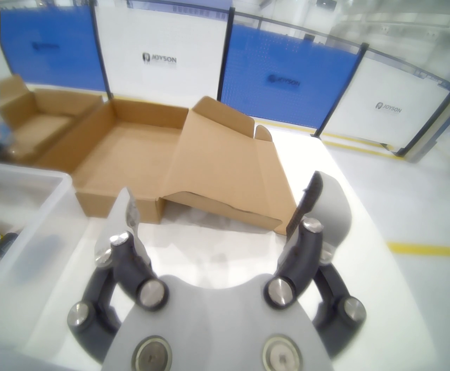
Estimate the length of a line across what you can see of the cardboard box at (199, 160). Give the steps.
Actual size: about 49.3 cm
Edges: (50, 148), (282, 168)
Size in pixels = sqrt((282 - 50)^2 + (168 - 148)^2) = 233 px
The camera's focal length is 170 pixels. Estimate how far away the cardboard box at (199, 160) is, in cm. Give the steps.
Depth = focal length * actual size / size in pixels = 170 * 49.3 / 233 = 36.0 cm
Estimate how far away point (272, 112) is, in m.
2.33
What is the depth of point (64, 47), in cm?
189.8
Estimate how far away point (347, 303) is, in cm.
6.2
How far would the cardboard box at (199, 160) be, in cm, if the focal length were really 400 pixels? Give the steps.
Depth = focal length * actual size / size in pixels = 400 * 49.3 / 233 = 84.6 cm
